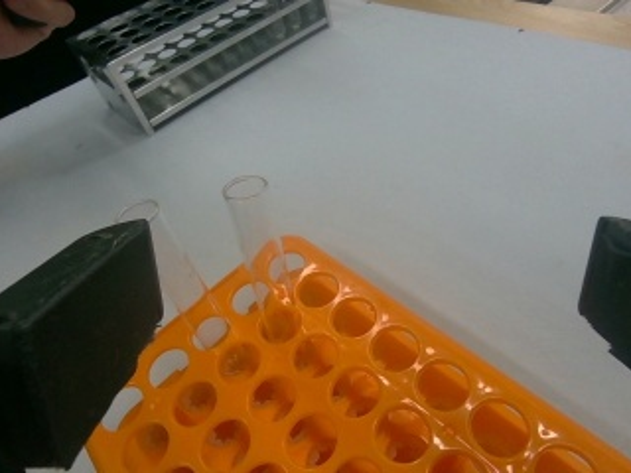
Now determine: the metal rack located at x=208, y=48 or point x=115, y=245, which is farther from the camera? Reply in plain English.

I think the metal rack located at x=208, y=48.

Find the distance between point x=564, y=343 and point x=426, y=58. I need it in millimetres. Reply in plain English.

approx 300 mm

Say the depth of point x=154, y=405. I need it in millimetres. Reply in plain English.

Approximately 171 mm.

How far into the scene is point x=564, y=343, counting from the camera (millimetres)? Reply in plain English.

Its depth is about 196 mm.

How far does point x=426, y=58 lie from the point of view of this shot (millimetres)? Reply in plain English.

399 mm, roughly.

